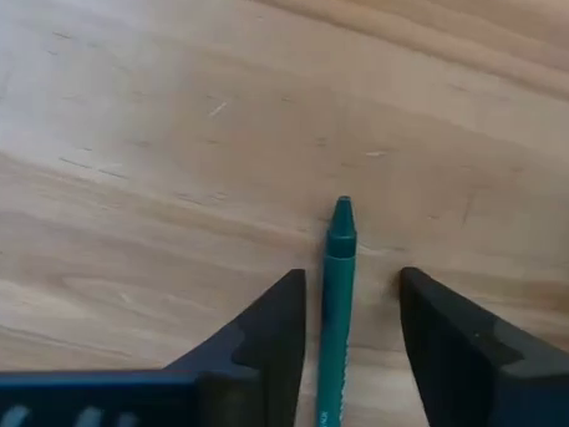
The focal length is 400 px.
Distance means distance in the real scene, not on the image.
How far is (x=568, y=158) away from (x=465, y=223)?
27 millimetres

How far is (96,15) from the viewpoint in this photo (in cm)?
8.5

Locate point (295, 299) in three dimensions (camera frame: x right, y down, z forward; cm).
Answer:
(0.3, 1.8, 8.6)

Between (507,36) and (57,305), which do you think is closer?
(507,36)

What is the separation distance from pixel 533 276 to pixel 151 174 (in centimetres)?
9.8

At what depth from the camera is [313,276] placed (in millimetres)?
103

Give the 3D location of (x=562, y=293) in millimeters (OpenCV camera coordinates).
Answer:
(73, 21, 100)

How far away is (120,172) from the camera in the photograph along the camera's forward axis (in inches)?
3.79

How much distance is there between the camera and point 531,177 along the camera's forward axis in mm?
90

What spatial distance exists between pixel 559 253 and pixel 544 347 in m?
0.045

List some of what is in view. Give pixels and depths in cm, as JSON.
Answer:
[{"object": "green crayon", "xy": [338, 290], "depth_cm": 9.9}]

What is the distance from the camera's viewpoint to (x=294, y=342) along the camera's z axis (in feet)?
0.260

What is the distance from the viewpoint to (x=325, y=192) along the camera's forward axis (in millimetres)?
95

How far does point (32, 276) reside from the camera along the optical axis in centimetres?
10.8

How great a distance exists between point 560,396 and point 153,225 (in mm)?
87

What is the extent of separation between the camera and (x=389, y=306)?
0.104 m

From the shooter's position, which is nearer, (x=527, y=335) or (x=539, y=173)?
(x=527, y=335)

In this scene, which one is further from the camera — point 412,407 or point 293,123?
point 412,407
